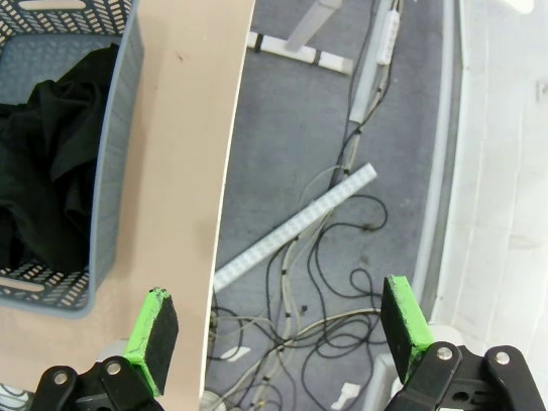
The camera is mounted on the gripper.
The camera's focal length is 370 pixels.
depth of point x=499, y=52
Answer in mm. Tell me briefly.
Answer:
The distance from the camera to point x=499, y=52 is 1181 mm.
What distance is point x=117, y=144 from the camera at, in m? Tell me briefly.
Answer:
The camera sees point x=117, y=144 at a depth of 0.335 m.
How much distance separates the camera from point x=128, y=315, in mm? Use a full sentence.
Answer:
Relative to the camera, point x=128, y=315 sits at a depth of 409 mm.
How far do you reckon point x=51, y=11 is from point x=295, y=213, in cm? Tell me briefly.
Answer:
Straight-line distance, point x=51, y=11 to point x=295, y=213: 113.5 cm.
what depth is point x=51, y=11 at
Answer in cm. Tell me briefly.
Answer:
Point x=51, y=11 lies at roughly 30.9 cm from the camera.
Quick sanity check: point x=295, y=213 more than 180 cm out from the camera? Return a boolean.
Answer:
False
